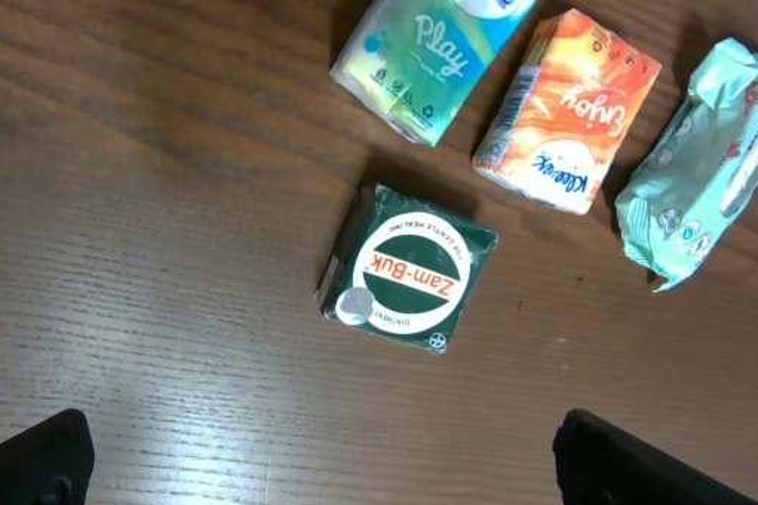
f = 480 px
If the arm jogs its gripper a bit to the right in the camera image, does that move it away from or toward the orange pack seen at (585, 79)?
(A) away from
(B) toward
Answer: B
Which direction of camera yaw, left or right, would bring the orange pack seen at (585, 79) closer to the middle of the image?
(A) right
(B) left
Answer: A
